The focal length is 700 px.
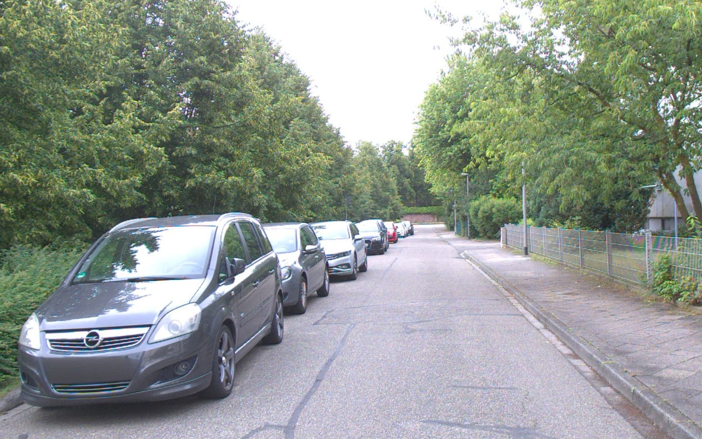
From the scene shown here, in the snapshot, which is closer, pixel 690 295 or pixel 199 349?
pixel 199 349

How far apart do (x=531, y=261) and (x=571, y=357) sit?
1372 centimetres

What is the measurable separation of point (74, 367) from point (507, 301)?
27.8ft

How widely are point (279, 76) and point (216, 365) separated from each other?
2832 cm

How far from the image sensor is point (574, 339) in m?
8.41

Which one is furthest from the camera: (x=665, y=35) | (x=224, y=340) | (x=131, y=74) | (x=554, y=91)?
(x=131, y=74)

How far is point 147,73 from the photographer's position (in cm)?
1713

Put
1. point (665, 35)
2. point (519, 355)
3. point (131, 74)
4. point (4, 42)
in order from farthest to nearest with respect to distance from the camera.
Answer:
point (131, 74) → point (665, 35) → point (4, 42) → point (519, 355)

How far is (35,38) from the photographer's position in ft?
30.2

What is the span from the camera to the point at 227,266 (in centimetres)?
695

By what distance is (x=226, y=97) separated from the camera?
18.8 metres

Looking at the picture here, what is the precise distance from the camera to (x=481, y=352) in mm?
7955

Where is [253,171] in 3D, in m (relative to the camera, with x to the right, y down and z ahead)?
(-2.53, -1.18, 18.38)

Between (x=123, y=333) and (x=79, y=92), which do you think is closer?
(x=123, y=333)

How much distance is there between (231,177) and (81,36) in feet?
25.7

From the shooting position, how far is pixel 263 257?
28.1 ft

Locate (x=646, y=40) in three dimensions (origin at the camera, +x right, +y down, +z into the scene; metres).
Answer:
(4.94, -2.86, 11.63)

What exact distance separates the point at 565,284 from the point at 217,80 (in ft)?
33.1

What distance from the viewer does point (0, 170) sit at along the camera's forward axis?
31.7ft

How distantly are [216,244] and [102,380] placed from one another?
1.87 meters

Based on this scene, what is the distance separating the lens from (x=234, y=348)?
652 centimetres

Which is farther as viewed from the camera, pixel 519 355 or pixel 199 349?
pixel 519 355

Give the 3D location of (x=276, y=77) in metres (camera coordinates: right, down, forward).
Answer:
(-3.47, -6.33, 33.01)
